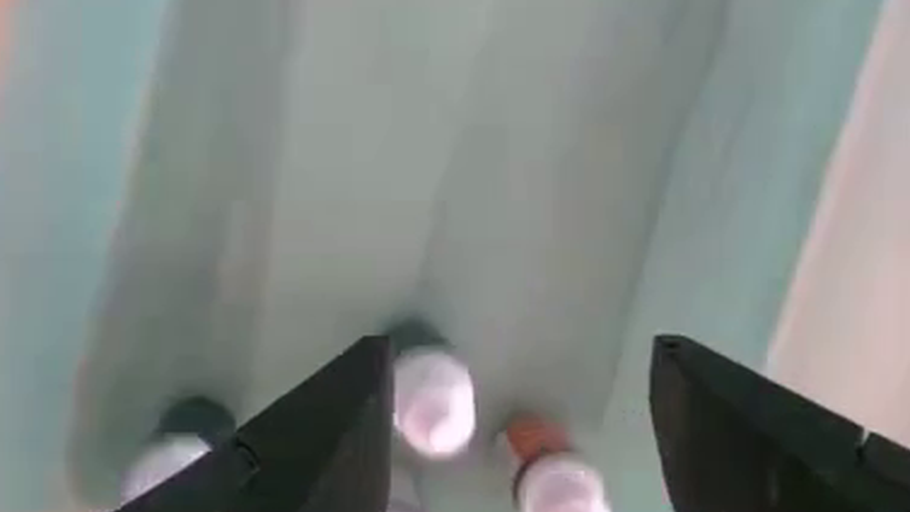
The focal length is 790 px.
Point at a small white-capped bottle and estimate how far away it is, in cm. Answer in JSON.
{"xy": [556, 489], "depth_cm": 17.1}
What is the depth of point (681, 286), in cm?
20.2
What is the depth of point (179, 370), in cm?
18.2
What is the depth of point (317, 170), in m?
0.181
